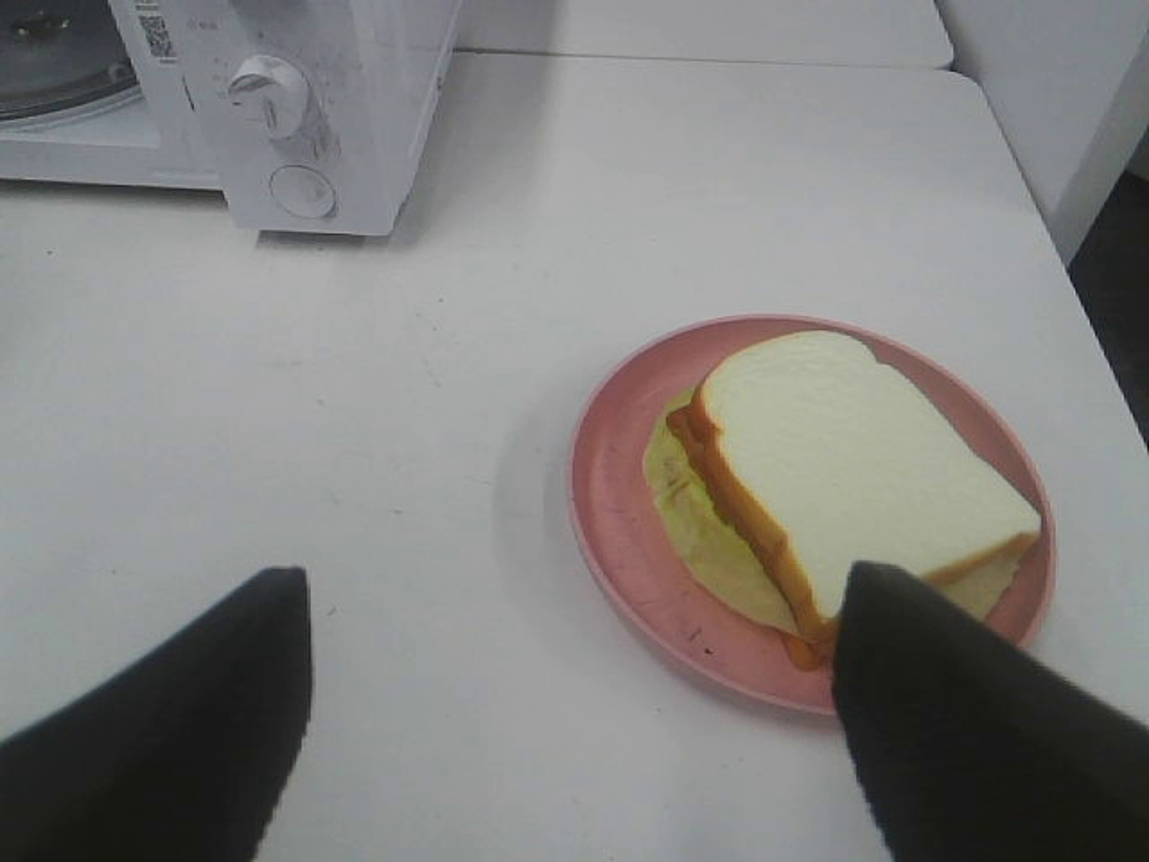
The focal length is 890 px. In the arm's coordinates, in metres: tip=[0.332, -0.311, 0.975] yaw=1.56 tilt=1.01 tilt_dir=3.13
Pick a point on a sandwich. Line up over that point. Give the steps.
Sandwich: pixel (844, 478)
Going straight down, the gripper lands: below the image
Offset right in the image ≈ 0.119 m
Offset up in the image ≈ 0.148 m
Image right, in the arm's axes = (cos(yaw), sin(yaw)) = (cos(1.56), sin(1.56)) = (0.011, 1.000)
Image up, in the arm's axes = (-sin(yaw), cos(yaw)) = (-1.000, 0.011)
Move = offset right × image right + offset up × image up = 0.119 × (0.011, 1.000) + 0.148 × (-1.000, 0.011) = (-0.147, 0.121) m
New position = tip + move = (0.332, -0.311) + (-0.147, 0.121) = (0.185, -0.190) m
Length of the move = √((-0.147)² + 0.121²) = 0.190 m
Lined up to begin with (within 0.02 m)? 0.190 ≥ 0.02, so no
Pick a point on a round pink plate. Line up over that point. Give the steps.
Round pink plate: pixel (622, 539)
Going straight down, the gripper lands: below the image
Offset right in the image ≈ 0.030 m
Offset up in the image ≈ 0.145 m
Image right, in the arm's axes = (cos(yaw), sin(yaw)) = (cos(1.56), sin(1.56)) = (0.011, 1.000)
Image up, in the arm's axes = (-sin(yaw), cos(yaw)) = (-1.000, 0.011)
Move = offset right × image right + offset up × image up = 0.030 × (0.011, 1.000) + 0.145 × (-1.000, 0.011) = (-0.145, 0.032) m
New position = tip + move = (0.332, -0.311) + (-0.145, 0.032) = (0.187, -0.279) m
Length of the move = √((-0.145)² + 0.032²) = 0.148 m
Lined up to begin with (within 0.02 m)? 0.148 ≥ 0.02, so no
